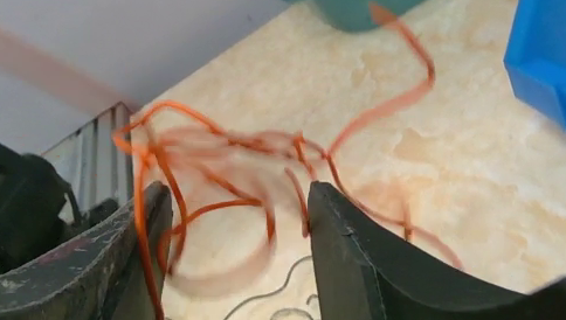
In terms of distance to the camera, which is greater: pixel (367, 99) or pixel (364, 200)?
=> Pixel (367, 99).
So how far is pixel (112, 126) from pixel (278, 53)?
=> 247mm.
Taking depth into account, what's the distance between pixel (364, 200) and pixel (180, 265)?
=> 160mm.
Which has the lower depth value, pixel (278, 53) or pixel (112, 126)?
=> Pixel (278, 53).
